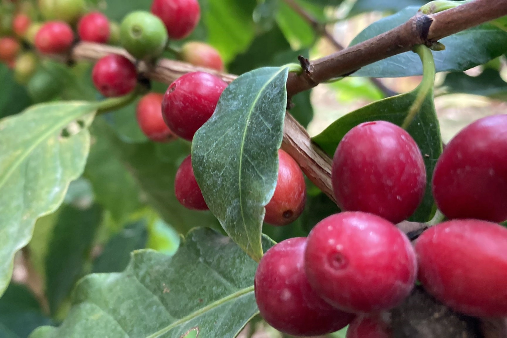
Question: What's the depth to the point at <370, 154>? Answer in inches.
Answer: about 3.3 inches

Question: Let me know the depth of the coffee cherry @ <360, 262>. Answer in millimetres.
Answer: about 74 millimetres

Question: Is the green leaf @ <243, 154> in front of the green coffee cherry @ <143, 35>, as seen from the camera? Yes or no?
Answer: yes

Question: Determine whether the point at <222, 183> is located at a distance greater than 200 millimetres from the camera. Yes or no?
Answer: no

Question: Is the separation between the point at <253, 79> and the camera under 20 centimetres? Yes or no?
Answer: yes

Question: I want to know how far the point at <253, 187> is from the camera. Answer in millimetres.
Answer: about 91 millimetres

